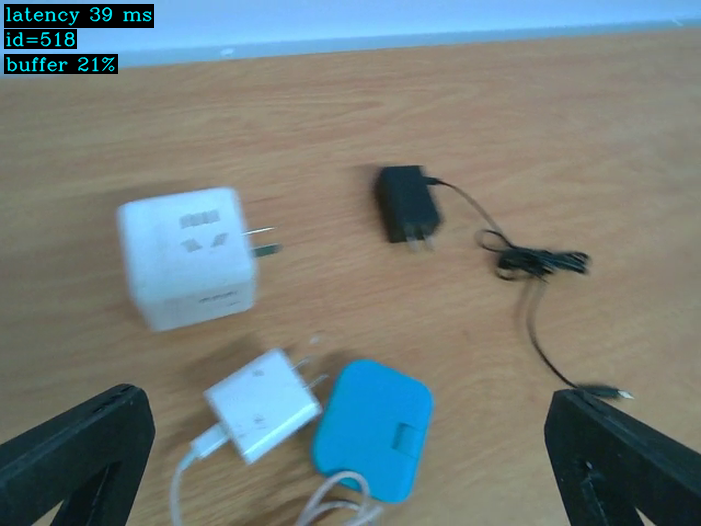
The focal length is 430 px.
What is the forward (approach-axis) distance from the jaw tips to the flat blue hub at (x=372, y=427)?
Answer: 9.4 centimeters ahead.
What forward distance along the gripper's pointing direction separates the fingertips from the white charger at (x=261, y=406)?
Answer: Close to 8.6 centimeters.
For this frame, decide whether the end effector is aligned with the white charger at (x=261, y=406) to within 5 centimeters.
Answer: No.
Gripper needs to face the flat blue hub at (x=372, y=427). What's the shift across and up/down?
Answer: Adjust 1.2 centimeters to the right and 10.7 centimeters down.
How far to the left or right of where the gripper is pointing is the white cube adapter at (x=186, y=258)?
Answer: Just about 8.0 centimeters to the left.
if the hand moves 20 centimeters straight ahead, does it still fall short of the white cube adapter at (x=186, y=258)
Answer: No.
